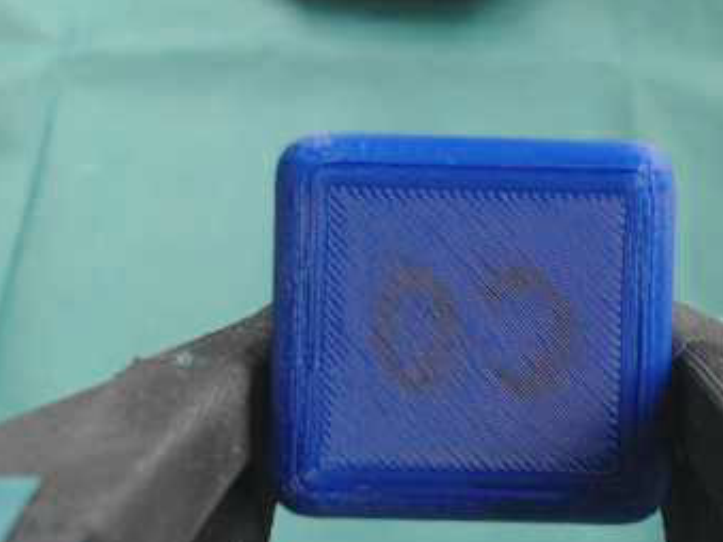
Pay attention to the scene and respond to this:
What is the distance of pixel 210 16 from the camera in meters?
0.586

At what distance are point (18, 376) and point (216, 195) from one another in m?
0.104

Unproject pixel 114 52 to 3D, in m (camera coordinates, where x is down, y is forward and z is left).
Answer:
(-0.091, 0.574, 0.103)

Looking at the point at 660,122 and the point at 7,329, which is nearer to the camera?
the point at 7,329

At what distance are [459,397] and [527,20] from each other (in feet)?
1.481

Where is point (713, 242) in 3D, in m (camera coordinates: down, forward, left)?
(-0.011, 0.508, -0.133)

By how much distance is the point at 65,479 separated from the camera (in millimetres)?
103

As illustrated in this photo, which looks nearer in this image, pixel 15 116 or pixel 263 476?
pixel 263 476

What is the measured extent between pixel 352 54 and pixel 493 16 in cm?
6.5

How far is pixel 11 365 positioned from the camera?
47.9cm

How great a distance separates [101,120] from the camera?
0.551 meters

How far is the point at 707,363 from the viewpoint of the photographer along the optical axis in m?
0.137

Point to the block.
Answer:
(472, 329)

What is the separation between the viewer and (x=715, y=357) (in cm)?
14.0

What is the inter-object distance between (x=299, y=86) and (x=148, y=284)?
11.4cm

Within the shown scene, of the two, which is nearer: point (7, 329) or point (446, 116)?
point (7, 329)

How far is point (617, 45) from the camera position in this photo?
57.4 cm

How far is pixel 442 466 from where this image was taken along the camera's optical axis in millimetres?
153
